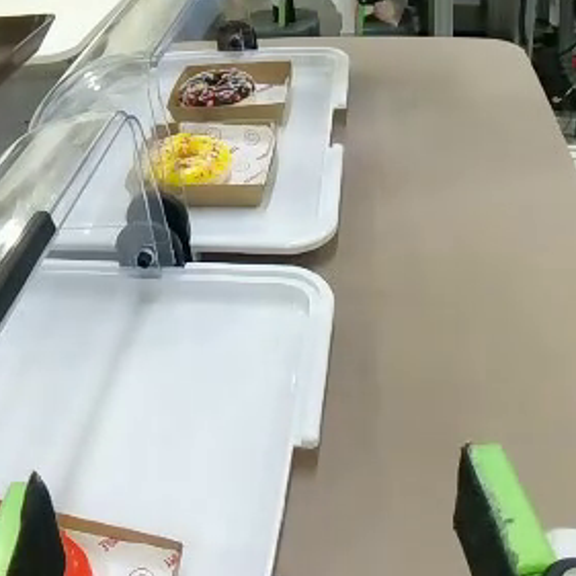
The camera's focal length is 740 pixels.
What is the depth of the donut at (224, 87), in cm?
89.0
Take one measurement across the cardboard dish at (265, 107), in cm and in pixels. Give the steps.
True span ≈ 14.9 cm
Edge pixels: (173, 92), (290, 92)
Span in the image = 290 − 173 = 117 px
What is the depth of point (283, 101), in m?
0.853
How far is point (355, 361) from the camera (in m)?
0.546
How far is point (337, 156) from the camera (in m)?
0.738
